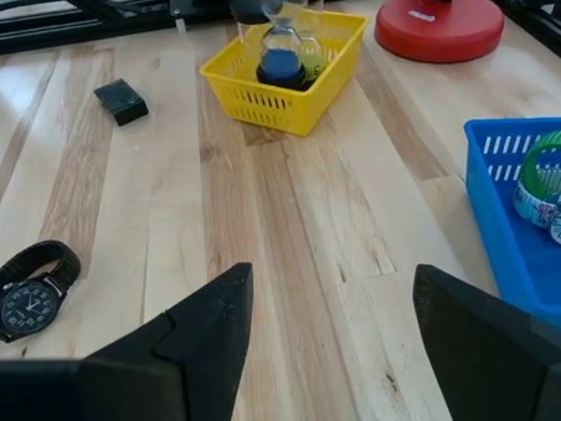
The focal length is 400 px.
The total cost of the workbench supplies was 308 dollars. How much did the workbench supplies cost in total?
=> The workbench supplies cost 308 dollars in total.
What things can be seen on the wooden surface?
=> Watch, small black box, yellow basket, blue basket, round red object
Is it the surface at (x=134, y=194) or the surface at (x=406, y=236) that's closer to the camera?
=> the surface at (x=406, y=236)
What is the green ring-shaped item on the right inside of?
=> The blue basket
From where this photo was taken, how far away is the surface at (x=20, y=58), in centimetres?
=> 54.7 centimetres
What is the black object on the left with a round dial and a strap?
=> Watch
